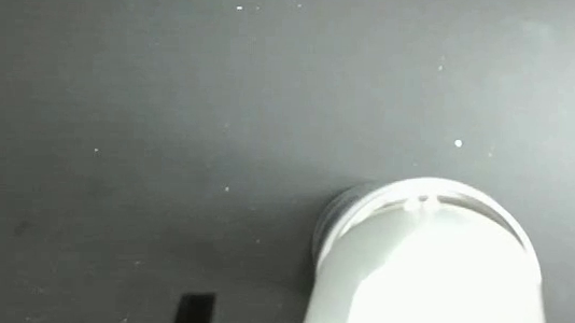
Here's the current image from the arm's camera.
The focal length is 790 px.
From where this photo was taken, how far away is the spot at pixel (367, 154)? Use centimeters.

Approximately 38.0 centimeters.

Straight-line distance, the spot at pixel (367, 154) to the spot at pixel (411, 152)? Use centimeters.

It's about 2.1 centimeters.

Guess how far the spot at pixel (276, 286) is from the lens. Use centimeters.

About 37.9 centimeters from the camera.

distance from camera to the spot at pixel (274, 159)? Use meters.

Somewhere near 0.381 meters.

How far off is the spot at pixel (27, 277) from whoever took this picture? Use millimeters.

383 millimeters, roughly.

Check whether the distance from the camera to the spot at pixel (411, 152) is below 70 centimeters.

Yes

